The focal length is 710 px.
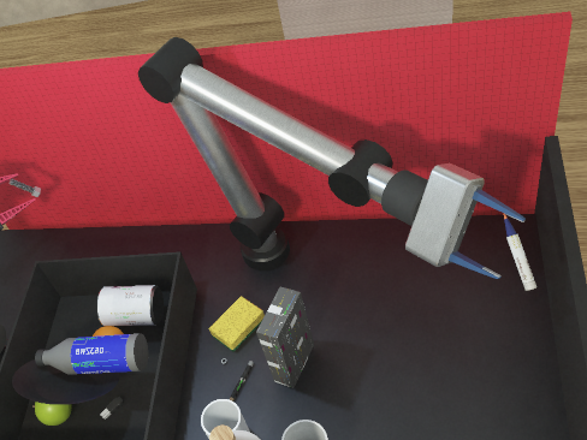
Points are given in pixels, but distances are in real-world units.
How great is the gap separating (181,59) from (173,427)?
619 millimetres

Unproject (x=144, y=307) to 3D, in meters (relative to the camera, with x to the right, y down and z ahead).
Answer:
(-0.270, 0.159, 1.278)

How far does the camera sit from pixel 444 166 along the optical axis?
1058 millimetres

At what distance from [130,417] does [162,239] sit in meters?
0.41

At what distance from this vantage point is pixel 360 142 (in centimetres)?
117.0

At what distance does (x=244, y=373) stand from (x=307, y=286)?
215 millimetres

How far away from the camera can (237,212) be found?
1.33 metres

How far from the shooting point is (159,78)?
3.685ft

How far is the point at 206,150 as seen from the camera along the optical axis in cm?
123.3

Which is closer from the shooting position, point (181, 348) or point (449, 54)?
point (449, 54)

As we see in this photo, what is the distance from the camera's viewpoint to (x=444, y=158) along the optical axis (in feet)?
4.47

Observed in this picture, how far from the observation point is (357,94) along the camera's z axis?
1.26 metres

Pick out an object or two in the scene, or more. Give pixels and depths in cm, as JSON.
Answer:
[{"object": "plate", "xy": [60, 385], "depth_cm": 120.8}, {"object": "sponge", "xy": [237, 323], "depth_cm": 130.7}, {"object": "bottle", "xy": [96, 355], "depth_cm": 118.7}]

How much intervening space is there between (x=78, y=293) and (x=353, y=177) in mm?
657

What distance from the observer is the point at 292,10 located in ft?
8.42

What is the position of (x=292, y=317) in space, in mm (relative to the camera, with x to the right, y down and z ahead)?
(-2, 159, 1157)
